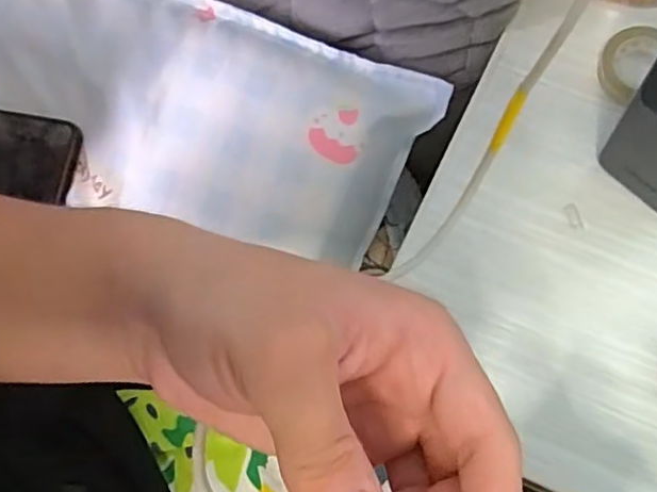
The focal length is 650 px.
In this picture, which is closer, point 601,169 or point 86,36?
point 601,169

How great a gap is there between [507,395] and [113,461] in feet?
0.74

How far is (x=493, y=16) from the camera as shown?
386mm

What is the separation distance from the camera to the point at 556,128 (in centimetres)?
37.6

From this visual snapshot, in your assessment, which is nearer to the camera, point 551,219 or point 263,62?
point 551,219

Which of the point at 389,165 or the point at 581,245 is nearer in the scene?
the point at 581,245

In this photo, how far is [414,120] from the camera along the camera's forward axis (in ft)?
1.38

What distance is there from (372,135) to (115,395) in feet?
0.74

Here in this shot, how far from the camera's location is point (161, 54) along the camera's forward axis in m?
0.45

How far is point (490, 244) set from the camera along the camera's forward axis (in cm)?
35.6

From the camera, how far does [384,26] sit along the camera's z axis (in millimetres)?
422

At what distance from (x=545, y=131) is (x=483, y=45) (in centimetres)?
7.1

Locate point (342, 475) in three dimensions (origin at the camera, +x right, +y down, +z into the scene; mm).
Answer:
(4, 59, 163)

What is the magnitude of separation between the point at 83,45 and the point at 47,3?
0.04 meters

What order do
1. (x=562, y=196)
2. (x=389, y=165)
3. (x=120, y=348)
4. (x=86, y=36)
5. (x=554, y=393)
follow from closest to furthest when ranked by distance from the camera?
(x=120, y=348) < (x=554, y=393) < (x=562, y=196) < (x=389, y=165) < (x=86, y=36)

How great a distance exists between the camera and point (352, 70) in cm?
42.9

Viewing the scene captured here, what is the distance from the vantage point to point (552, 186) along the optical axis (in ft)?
1.19

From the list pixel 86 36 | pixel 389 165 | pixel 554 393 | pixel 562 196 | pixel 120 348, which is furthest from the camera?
pixel 86 36

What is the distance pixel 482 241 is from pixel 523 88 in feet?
0.40

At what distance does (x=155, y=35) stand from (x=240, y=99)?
0.08m

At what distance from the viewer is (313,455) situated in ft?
0.53

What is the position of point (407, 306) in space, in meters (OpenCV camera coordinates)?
(0.023, 0.018, 0.188)

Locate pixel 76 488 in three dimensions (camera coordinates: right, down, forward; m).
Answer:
(-0.127, 0.124, 0.338)
